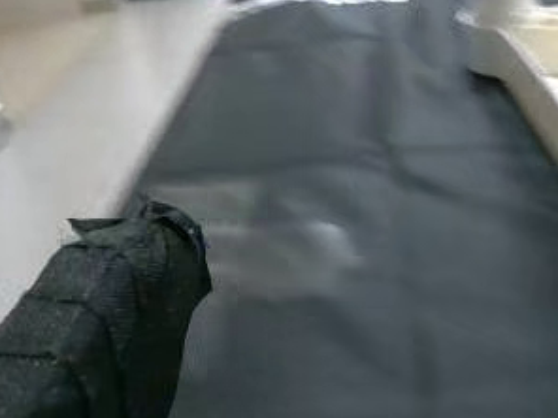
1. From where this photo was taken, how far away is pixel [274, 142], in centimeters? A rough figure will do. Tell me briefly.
From the viewpoint of this photo, pixel [274, 142] is 47 centimeters away.
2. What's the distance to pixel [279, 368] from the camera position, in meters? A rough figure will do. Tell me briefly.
The distance between the lens and pixel [279, 368] is 0.29 meters.
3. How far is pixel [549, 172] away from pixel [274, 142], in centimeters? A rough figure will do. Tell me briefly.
The actual distance between pixel [549, 172] and pixel [274, 142] is close to 17 centimeters.
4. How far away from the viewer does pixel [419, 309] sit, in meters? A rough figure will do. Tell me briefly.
The distance from the camera to pixel [419, 309] is 0.31 meters.
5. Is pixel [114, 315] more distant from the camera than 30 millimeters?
Yep
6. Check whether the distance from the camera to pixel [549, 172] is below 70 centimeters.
Yep
